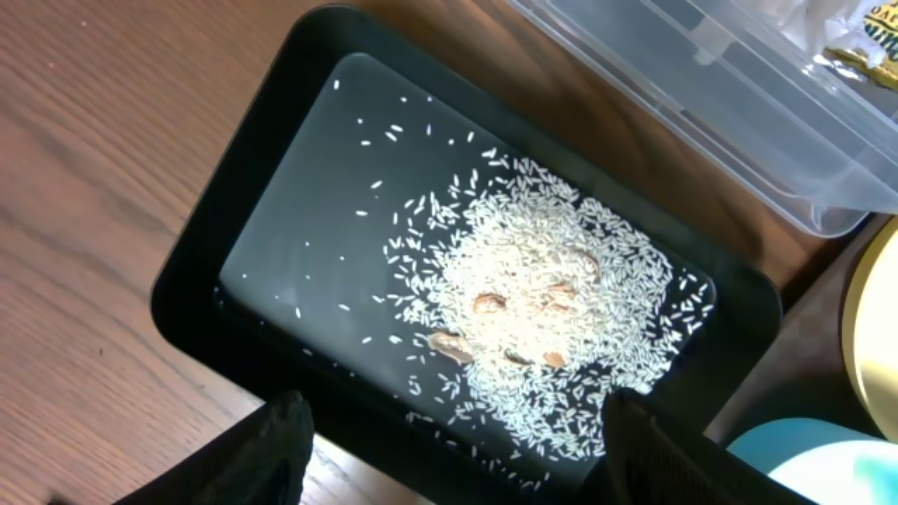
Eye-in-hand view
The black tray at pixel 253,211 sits 8 in from the gripper's fingertips.
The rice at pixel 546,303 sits 6 in from the gripper's fingertips.
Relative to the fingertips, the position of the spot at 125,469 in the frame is lower.
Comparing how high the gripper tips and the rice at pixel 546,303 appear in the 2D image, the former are lower.
